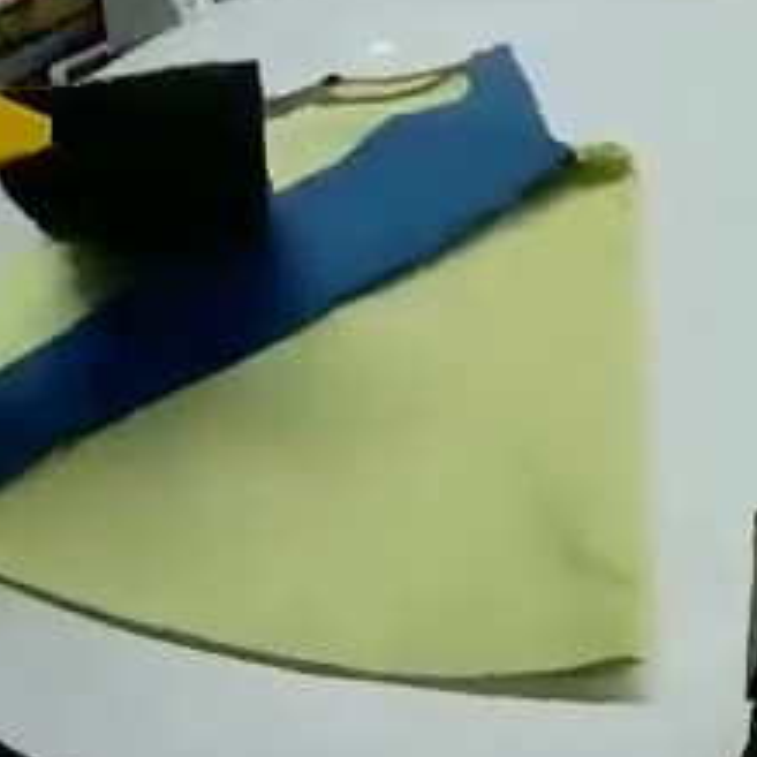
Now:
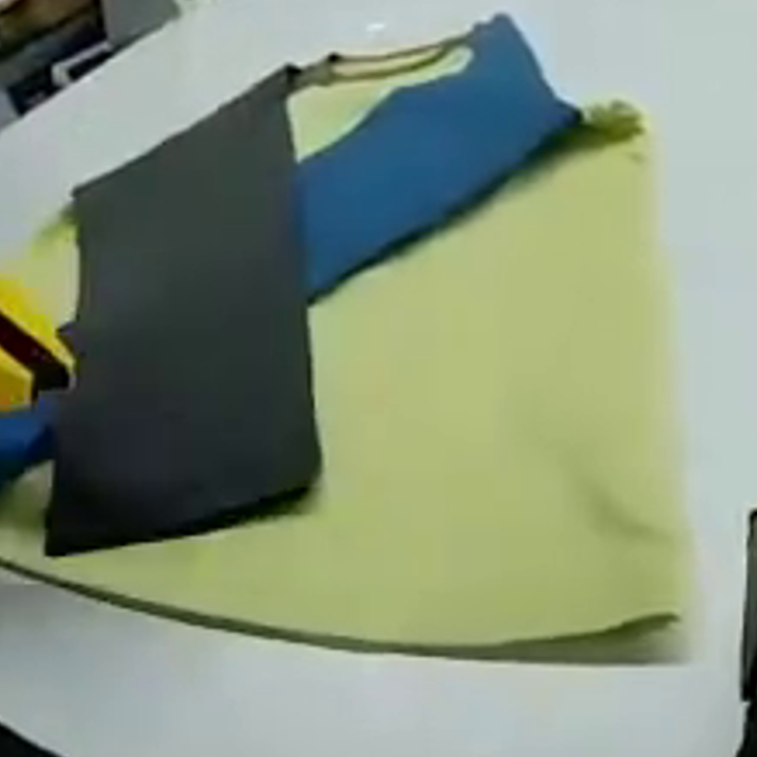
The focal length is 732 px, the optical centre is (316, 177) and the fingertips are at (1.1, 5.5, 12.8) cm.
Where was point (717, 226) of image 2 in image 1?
[701, 273]
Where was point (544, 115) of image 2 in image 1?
[538, 152]
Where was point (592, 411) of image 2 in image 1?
[568, 451]
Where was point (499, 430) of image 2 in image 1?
[477, 467]
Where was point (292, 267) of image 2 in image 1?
[279, 292]
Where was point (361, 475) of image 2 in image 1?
[342, 502]
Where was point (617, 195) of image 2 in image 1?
[604, 238]
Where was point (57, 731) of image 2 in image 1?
[42, 743]
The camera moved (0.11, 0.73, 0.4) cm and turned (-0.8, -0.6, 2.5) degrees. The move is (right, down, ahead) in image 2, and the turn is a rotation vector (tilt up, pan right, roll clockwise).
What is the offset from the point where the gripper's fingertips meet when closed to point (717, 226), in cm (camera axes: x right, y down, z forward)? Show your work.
In image 1: (701, 273)
Lens distortion: too large to triangulate
Depth ≈ 22.7 cm
Right of the camera ≈ 13.9 cm
Down from the camera ≈ 1.7 cm
Offset = (right, down, depth) - fingertips = (13.9, 1.7, 22.7) - (1.1, 5.5, 12.8) = (12.8, -3.8, 9.9) cm
Is that point where the fingertips would close? no
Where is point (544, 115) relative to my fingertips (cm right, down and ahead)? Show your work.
In image 1: (538, 152)
Lens distortion: small
Without the rotation = (538, 152) rotated by (0.8, 0.6, -2.5) degrees = (545, 132)
Shift in y = 132 - 115 = 17 px
Pixels from centre = 132 - 177 = -45 px
Depth = (focal length * move down - pixels from centre * move ahead) / shift = (732 * 0.73 - (-45) * 0.4) / 17 = (534.36 - (-18)) / 17 = 552.36 / 17 = 32.5 cm
Right of the camera ≈ 10.5 cm
Down from the camera ≈ -2.8 cm
Offset = (right, down, depth) - fingertips = (10.5, -2.8, 32.5) - (1.1, 5.5, 12.8) = (9.4, -8.3, 19.7) cm
Is that point where the fingertips would close? no
